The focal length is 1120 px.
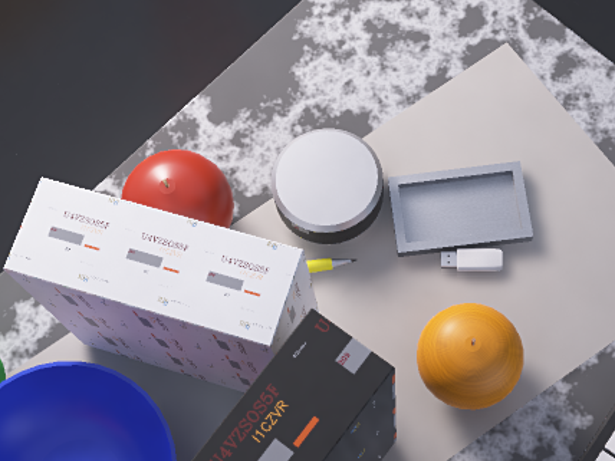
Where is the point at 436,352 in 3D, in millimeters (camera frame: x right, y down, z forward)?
(88, 84, 765)

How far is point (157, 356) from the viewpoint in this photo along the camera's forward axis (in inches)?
31.55

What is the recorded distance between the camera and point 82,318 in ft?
2.462

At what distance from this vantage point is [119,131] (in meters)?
1.946

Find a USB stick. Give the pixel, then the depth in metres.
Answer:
(473, 260), 0.842 metres

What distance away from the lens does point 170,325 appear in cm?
68.1

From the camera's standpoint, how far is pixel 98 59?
199.8cm

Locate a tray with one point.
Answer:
(460, 208)

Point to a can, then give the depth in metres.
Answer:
(328, 185), 0.843 metres

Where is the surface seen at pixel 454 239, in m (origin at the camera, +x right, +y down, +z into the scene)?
(0.111, 0.007, 0.846)

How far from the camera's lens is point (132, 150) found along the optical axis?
1.932m

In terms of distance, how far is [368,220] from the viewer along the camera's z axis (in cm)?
84.8

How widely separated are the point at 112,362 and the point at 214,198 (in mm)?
149

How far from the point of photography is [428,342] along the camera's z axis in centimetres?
77.2

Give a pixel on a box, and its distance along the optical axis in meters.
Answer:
[160, 283], 0.668 meters
